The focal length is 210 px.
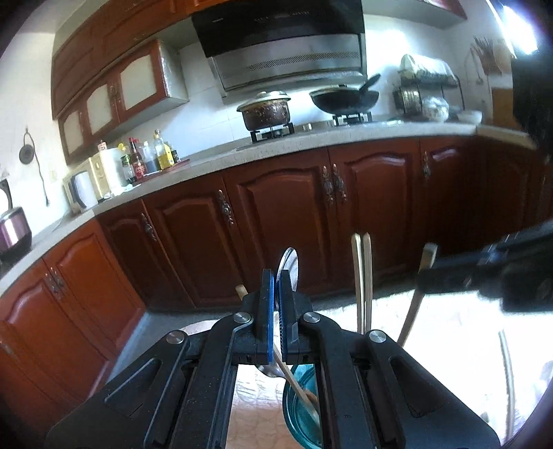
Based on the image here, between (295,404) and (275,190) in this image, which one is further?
(275,190)

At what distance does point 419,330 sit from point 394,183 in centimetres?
65.8

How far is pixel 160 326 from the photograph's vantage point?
105.8cm

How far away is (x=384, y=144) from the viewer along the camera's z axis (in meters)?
0.675

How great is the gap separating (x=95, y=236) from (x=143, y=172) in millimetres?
447

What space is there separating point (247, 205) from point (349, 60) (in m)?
1.015

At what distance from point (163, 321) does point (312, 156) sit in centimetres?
123.2

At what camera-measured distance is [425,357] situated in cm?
19.8

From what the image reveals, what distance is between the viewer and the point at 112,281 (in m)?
0.892

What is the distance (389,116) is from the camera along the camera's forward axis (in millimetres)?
1063

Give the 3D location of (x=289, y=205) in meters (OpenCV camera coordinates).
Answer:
(0.059, -0.075, 0.805)

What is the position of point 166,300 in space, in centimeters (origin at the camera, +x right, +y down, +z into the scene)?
(-62.7, 44.0, 107.9)

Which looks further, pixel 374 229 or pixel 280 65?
pixel 280 65

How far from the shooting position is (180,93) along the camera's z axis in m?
0.968

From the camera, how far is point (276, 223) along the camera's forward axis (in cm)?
83.9

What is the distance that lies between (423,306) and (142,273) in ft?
3.969

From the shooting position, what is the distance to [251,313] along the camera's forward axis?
3.48 inches

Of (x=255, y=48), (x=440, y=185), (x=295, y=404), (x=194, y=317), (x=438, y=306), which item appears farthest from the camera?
(x=194, y=317)

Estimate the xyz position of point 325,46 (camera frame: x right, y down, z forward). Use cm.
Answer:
(28.3, -97.1, 82.8)

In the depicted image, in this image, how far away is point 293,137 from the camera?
69.8 centimetres

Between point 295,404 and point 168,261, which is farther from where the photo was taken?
point 168,261

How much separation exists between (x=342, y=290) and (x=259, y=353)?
1.032 metres

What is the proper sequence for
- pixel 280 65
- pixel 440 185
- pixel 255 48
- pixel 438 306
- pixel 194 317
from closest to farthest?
pixel 438 306 → pixel 440 185 → pixel 255 48 → pixel 280 65 → pixel 194 317
